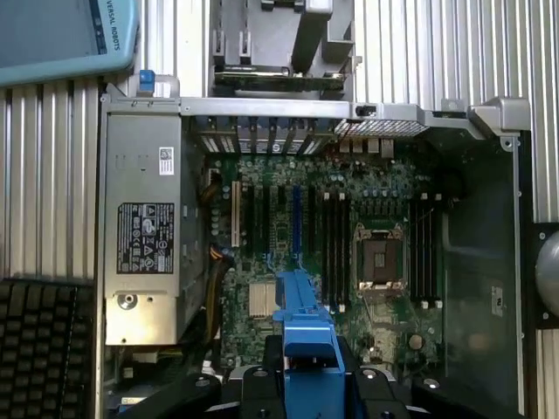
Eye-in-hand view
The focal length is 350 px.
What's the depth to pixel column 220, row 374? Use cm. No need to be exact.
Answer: Roughly 43 centimeters
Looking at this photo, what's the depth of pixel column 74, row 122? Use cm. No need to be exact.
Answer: Roughly 47 centimeters
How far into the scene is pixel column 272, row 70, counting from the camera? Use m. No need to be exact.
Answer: Roughly 0.41 meters
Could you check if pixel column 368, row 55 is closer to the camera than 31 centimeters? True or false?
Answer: False
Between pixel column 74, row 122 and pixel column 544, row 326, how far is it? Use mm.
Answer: Roughly 741 millimeters
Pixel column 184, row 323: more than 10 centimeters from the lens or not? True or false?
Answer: True
